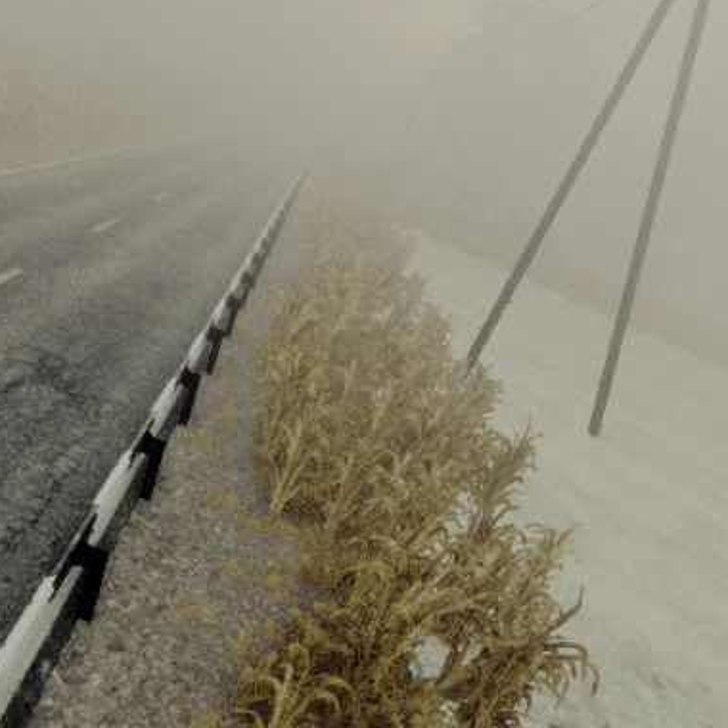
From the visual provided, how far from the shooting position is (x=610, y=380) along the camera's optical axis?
1634 cm

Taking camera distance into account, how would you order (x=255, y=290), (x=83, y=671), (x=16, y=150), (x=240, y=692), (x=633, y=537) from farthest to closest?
(x=16, y=150), (x=255, y=290), (x=633, y=537), (x=240, y=692), (x=83, y=671)

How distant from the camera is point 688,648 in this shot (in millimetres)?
10136

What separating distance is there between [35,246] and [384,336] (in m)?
7.56

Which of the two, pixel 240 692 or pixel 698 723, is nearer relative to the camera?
pixel 240 692

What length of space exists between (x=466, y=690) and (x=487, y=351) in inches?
687

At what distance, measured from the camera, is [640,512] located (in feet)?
47.8

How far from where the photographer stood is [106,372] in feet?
29.8

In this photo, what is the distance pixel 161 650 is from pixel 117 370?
201 inches

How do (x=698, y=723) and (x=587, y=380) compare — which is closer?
(x=698, y=723)

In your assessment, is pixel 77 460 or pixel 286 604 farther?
pixel 77 460

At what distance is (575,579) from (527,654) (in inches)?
198

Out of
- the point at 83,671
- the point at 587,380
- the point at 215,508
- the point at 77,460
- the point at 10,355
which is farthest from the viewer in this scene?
the point at 587,380

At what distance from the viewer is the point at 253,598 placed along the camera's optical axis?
6399mm

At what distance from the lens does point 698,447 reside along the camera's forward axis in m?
21.6

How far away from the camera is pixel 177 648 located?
5.42m

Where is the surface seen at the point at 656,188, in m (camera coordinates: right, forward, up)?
(6.37, 14.92, 3.80)

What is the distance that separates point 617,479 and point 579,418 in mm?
3867
